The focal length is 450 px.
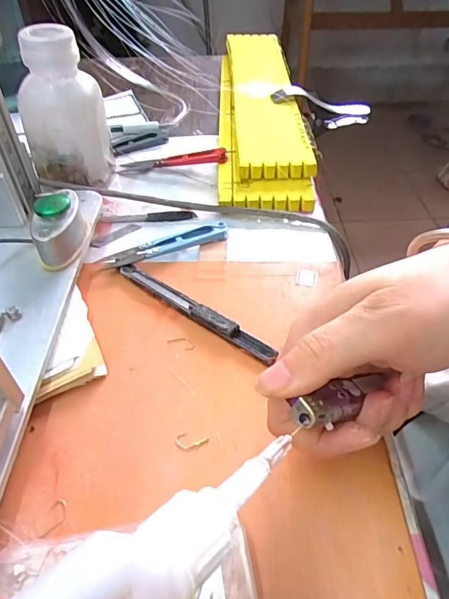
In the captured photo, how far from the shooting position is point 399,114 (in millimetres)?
1922

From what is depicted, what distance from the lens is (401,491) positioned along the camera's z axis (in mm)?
213

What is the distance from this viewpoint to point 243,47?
0.607 meters

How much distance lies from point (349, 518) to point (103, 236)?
0.260m

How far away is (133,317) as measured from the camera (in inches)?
11.35

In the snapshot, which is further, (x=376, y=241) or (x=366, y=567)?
(x=376, y=241)

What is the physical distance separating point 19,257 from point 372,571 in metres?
0.274

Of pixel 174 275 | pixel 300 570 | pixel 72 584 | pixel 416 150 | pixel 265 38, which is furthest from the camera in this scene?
pixel 416 150

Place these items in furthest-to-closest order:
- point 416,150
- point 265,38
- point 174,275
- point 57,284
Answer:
point 416,150 > point 265,38 > point 174,275 > point 57,284

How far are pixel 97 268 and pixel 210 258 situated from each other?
0.267 feet

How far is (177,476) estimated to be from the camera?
8.57 inches

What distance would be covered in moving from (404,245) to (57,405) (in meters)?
1.331

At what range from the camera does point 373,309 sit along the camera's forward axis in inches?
6.72

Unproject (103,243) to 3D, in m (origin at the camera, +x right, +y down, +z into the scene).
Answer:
(-0.095, -0.044, 0.348)

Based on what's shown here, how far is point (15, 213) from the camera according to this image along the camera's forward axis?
1.061 ft

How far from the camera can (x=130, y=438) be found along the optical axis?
23.2cm

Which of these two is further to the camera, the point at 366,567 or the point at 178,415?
the point at 178,415

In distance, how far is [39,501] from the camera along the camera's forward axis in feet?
0.687

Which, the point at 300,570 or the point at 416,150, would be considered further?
the point at 416,150

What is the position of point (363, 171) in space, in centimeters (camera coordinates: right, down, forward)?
(50.6, -46.4, 161.9)

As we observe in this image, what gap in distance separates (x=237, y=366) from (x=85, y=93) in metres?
0.242

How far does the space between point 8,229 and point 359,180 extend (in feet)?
4.661

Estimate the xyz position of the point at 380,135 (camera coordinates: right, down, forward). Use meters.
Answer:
(0.627, -0.661, 1.793)
